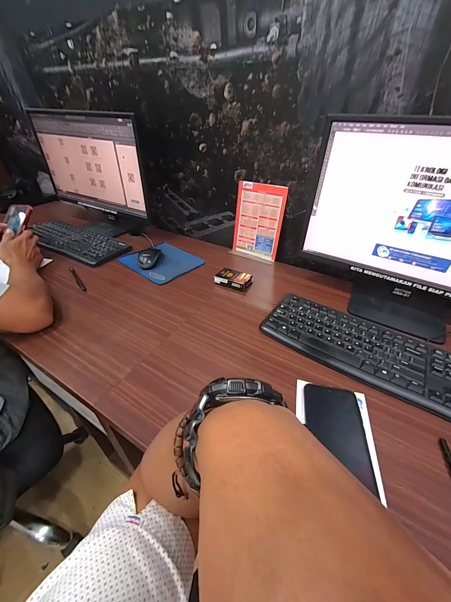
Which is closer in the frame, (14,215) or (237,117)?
(237,117)

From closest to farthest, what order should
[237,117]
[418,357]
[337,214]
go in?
[418,357]
[337,214]
[237,117]

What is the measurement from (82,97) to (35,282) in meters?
0.76

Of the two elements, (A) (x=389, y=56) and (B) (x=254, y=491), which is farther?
(A) (x=389, y=56)

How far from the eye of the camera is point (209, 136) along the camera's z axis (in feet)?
2.29

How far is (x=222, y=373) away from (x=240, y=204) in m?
0.53

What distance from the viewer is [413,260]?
1.627 feet

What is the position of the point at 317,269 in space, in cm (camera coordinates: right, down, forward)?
(27.9, -9.5, 73.7)

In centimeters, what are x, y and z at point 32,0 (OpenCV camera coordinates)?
(-59.7, -92.7, 75.1)

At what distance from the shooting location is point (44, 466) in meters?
0.66

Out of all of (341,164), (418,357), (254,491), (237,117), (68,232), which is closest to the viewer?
(254,491)

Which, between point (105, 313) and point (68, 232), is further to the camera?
point (68, 232)

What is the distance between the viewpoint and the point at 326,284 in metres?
0.66

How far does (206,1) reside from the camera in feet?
1.78

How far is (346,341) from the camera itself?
47.0 cm

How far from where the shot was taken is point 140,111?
2.496 ft

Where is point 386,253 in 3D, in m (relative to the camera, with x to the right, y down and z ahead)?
(0.343, -0.100, 0.517)

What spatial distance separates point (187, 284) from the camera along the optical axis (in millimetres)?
644

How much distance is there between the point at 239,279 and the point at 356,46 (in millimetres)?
509

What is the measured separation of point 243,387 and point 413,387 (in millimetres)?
405

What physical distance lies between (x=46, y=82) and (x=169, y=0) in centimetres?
65.0

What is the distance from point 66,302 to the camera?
57.3 centimetres

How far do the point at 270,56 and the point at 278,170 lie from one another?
0.23 metres
